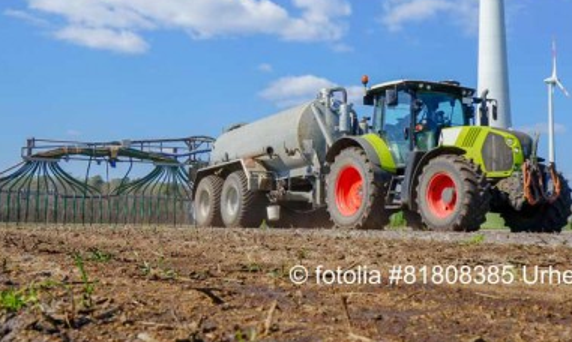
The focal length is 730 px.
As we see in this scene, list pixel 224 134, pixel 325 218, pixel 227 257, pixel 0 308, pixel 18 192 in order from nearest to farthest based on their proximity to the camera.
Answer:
pixel 0 308 < pixel 227 257 < pixel 325 218 < pixel 224 134 < pixel 18 192

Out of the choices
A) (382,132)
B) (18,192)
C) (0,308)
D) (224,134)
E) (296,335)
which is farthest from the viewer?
(18,192)

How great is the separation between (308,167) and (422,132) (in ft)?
10.4

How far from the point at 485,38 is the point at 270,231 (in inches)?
650

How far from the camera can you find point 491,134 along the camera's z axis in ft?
37.0

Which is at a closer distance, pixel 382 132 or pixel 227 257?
pixel 227 257

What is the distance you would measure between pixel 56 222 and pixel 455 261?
67.6ft

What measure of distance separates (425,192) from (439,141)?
51.8 inches

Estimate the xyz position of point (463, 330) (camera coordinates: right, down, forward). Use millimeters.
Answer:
(796, 718, 3297)

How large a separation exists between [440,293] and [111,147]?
874 inches

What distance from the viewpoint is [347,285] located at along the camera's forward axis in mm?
4725

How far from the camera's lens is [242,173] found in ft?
55.8

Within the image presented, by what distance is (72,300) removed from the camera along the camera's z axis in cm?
377

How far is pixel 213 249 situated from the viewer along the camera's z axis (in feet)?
24.9

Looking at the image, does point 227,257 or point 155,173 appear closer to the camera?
point 227,257

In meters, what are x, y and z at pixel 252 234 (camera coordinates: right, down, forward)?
(-0.48, 0.94, 10.90)

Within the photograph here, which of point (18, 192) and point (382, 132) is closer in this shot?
point (382, 132)

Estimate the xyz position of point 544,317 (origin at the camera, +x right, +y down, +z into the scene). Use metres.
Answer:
(1.29, 0.73, 3.65)

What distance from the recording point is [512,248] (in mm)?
7166

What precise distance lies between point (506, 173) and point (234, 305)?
8.02m

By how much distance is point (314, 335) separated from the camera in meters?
3.18

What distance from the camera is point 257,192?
53.9 ft

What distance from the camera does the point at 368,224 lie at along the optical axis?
40.8 feet
